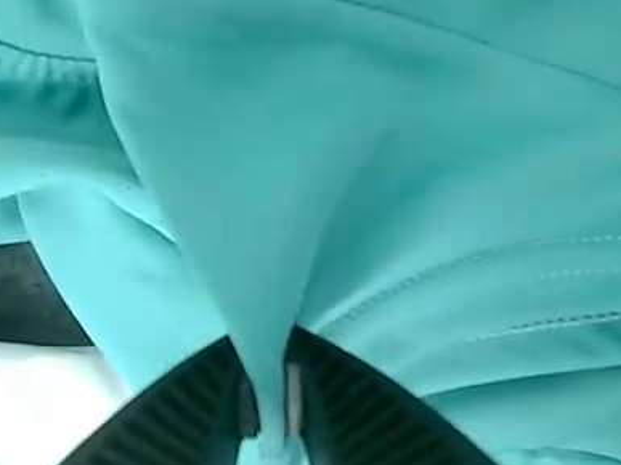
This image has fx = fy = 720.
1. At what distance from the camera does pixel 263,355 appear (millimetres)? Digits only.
130
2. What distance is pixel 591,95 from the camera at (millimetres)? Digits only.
147
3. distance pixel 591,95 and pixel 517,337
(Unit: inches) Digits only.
2.2
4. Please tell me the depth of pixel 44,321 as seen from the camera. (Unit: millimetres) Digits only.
183
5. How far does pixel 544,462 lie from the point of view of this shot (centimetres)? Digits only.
18.2
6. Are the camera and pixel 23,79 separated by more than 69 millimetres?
yes
